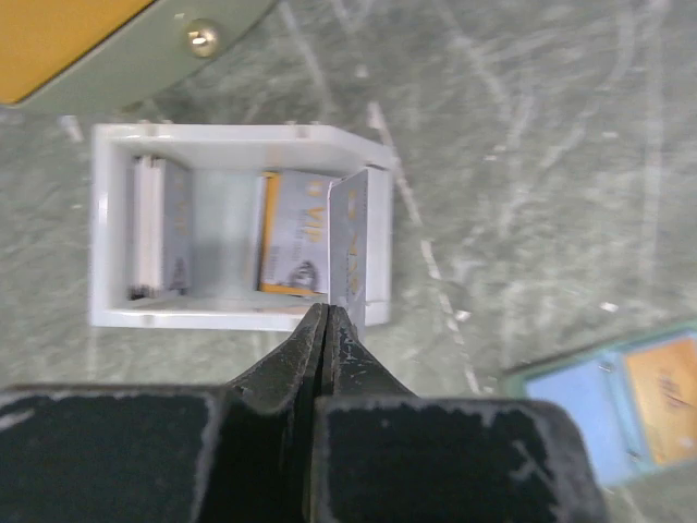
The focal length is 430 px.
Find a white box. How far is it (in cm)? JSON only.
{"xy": [225, 157], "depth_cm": 28.9}
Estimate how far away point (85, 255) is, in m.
0.330
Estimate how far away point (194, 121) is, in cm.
32.7
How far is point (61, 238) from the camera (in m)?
0.329
